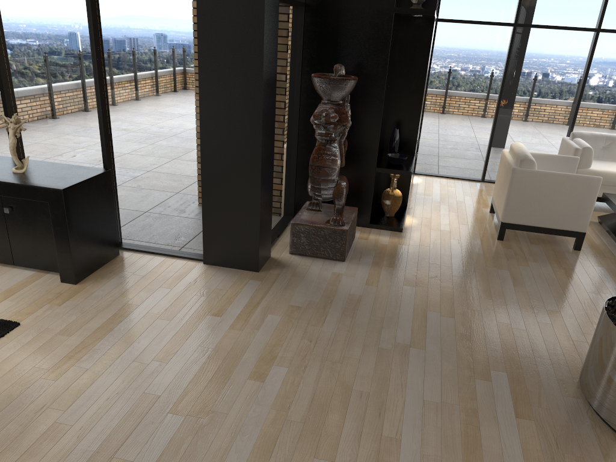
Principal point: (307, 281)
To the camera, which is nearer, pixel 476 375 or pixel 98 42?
pixel 476 375

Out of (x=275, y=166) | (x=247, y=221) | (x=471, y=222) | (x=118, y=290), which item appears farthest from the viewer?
(x=471, y=222)

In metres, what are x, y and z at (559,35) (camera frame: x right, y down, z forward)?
(3.17, -3.12, 6.71)

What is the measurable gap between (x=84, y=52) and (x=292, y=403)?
313cm

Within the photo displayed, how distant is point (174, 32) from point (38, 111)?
1.40 m

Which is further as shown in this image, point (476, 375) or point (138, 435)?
point (476, 375)

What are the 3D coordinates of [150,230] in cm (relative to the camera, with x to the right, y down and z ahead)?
(-136, -45, 458)

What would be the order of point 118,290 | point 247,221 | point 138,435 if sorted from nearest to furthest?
point 138,435 → point 118,290 → point 247,221

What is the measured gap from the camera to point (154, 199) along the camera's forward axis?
444 cm

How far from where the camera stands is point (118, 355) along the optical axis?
10.5 feet

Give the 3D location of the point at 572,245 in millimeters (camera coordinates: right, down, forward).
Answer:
(2724, -378, 5459)

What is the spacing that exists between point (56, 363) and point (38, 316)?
63cm

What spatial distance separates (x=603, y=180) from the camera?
6.39 m

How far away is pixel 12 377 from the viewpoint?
2.96 meters

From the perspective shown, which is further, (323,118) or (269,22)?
(323,118)

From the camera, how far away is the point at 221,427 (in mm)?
2702

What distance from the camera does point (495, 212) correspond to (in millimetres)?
5849

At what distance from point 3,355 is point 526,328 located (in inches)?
135

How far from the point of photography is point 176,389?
9.69 feet

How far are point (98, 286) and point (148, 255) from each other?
0.65m

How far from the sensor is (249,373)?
3.13m

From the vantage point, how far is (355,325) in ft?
12.2

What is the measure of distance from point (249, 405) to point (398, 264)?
2.31 m
